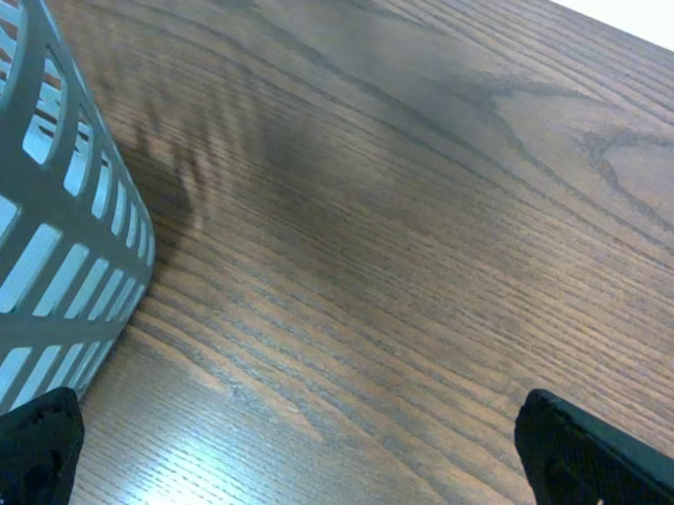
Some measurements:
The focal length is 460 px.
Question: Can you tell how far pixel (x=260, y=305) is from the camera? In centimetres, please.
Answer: Approximately 27.8 cm

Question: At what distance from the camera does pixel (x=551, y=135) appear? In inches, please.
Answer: Approximately 12.9 in

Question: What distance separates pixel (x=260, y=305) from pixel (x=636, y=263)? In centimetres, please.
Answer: Approximately 24.6 cm

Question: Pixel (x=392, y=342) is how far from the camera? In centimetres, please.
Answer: Approximately 28.3 cm

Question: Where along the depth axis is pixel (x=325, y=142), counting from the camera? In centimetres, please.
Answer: Approximately 30.7 cm

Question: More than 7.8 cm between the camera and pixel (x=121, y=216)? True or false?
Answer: True

